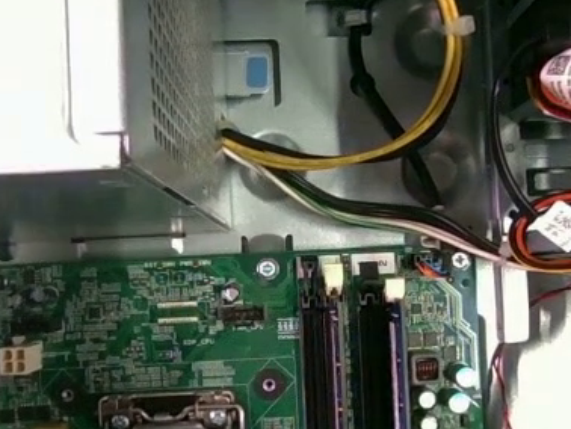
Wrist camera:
Prompt: Find the depth of pixel x=11, y=299.
Response: 8.6 inches

Prompt: What depth would a depth sensor at the camera report for the green motherboard at pixel x=207, y=336?
Response: 8.8 inches

Prompt: If I'm looking through this camera, how far away is pixel x=428, y=349?
Response: 8.7 inches

Prompt: Work out how far pixel x=35, y=213 is from the camera's viewpoint.
Response: 5.6 inches

Prompt: Estimate depth: pixel x=163, y=363.
Response: 8.7 inches

Prompt: Let me know the depth of pixel x=236, y=398.
Response: 8.7 inches

